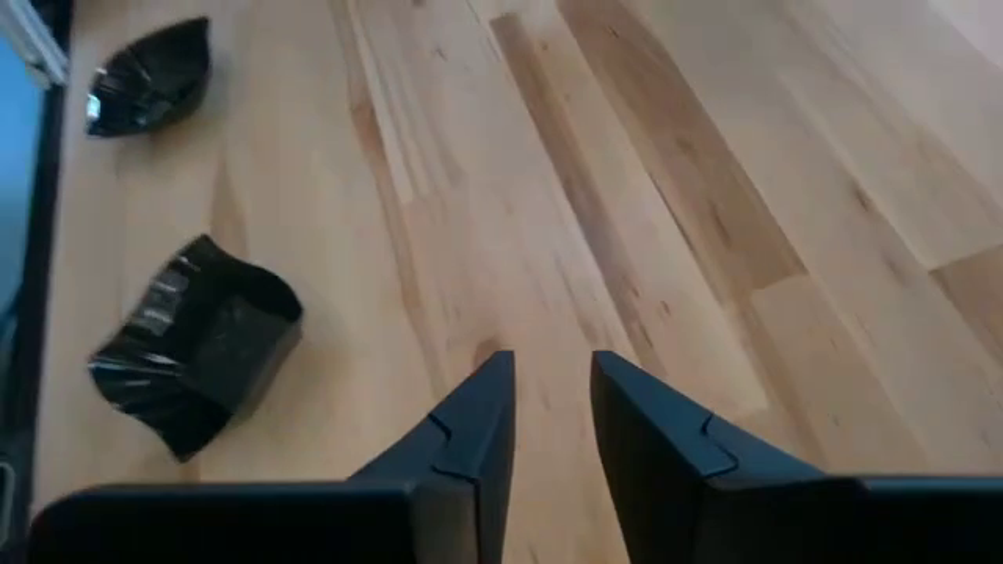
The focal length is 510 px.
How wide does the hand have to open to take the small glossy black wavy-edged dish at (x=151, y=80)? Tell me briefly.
The small glossy black wavy-edged dish at (x=151, y=80) is approximately 88 mm in width.
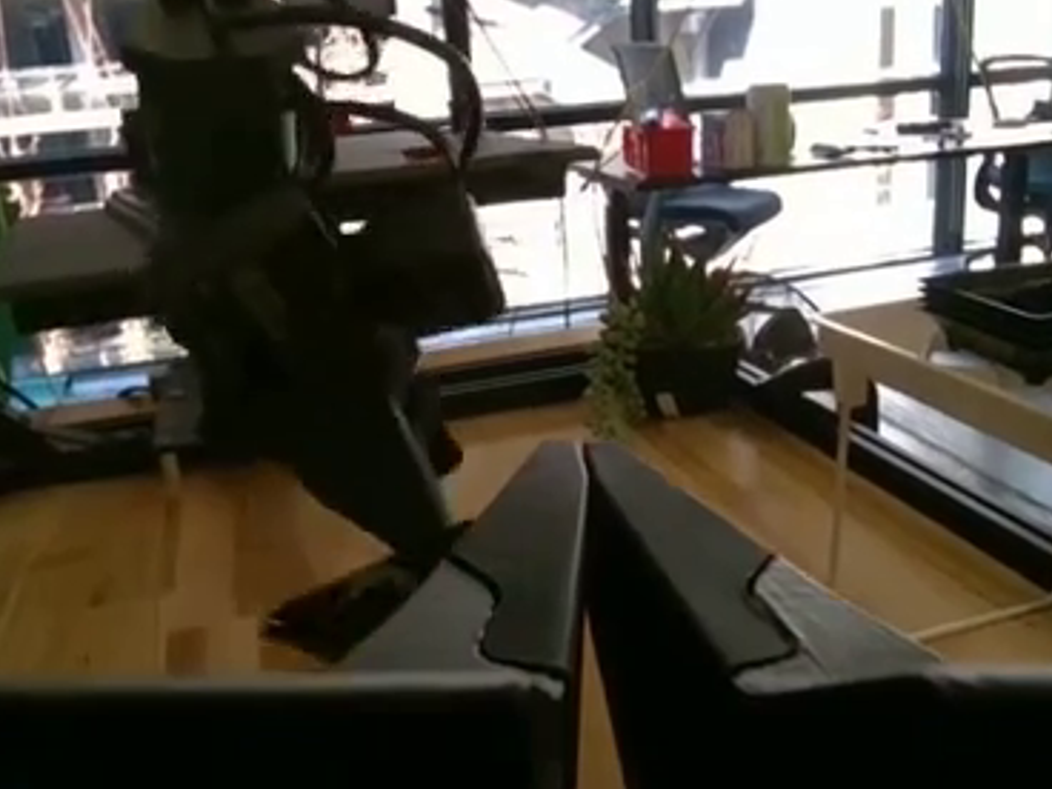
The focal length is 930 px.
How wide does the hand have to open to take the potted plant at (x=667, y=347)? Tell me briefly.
The potted plant at (x=667, y=347) is approximately 100 mm in width.
